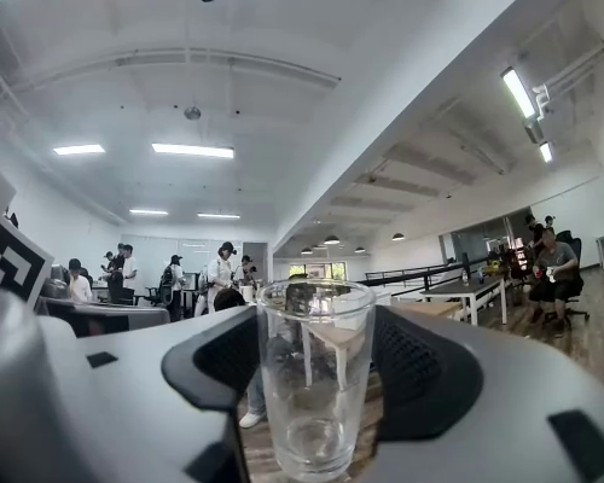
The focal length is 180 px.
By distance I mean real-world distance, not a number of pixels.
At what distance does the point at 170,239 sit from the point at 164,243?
0.820ft

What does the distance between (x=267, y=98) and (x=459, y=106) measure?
3193 mm

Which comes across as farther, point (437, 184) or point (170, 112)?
point (437, 184)

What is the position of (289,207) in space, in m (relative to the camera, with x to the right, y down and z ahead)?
(-0.313, -0.828, 4.383)

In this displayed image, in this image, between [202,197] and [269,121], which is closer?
[269,121]

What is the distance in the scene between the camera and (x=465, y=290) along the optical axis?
67.88 inches

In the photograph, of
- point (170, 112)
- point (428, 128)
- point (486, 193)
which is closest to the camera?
point (170, 112)

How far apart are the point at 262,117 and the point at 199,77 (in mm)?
1181

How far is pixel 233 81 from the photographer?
1942mm

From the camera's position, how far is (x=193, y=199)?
585.7cm

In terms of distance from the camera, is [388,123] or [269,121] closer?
[388,123]

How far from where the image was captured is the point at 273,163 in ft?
13.355

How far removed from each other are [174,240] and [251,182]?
11.403 ft

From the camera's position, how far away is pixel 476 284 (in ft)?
5.903

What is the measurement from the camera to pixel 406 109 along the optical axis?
3.083ft

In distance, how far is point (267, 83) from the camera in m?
2.026

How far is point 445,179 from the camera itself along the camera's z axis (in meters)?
4.733

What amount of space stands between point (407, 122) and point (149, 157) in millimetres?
5097

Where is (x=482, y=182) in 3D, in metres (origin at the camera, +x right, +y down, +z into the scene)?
(5.866, -1.749, 4.182)

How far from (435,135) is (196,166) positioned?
18.089 feet

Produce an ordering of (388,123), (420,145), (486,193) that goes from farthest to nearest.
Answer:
1. (486,193)
2. (420,145)
3. (388,123)

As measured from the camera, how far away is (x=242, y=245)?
251.17 inches

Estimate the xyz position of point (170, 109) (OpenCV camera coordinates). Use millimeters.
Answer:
(-2245, -2110, 2254)
